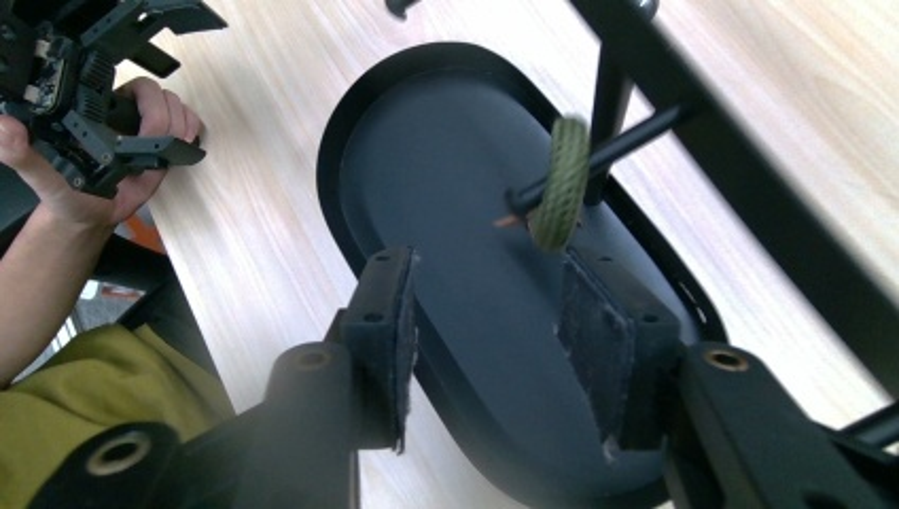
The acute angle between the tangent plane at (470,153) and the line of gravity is 89 deg.
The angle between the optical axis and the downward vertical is 16 deg.
